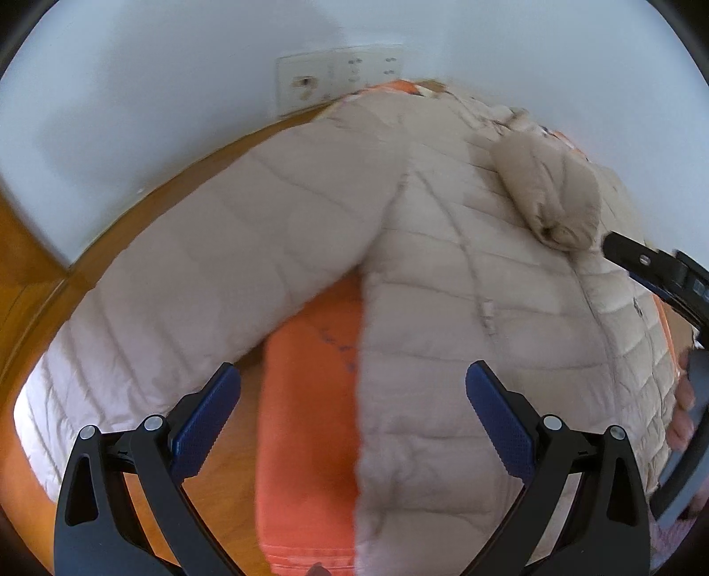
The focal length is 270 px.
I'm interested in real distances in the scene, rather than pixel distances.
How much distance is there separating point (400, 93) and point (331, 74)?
112 mm

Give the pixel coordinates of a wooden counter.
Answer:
(39,248)

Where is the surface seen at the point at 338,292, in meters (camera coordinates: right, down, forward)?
(-0.009, 0.000, 0.188)

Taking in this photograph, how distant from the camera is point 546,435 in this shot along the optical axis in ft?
0.185

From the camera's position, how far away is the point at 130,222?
22.8cm

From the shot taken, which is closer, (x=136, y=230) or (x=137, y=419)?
(x=137, y=419)

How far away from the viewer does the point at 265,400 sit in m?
0.150

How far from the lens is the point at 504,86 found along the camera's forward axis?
396 mm

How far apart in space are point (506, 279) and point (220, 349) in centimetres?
21.3

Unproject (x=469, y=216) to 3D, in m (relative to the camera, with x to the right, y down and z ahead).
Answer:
(0.103, -0.067, 0.219)

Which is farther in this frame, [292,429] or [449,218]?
[449,218]

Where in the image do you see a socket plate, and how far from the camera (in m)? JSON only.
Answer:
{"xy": [340, 75], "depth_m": 0.326}

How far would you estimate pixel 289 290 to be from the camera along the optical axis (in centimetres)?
17.0

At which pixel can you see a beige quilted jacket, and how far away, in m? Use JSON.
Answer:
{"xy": [443, 275], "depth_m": 0.186}

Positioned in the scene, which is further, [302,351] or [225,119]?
[225,119]

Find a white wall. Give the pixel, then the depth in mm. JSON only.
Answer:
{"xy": [177, 89], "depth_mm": 194}

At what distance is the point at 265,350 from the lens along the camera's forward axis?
18.2cm

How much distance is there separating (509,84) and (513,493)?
67.2 cm

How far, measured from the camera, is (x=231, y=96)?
24.7 centimetres

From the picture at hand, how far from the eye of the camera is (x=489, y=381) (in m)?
0.087

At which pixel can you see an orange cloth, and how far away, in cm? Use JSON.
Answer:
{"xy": [305, 399], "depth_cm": 15.3}

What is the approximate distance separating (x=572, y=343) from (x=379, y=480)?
0.181 metres
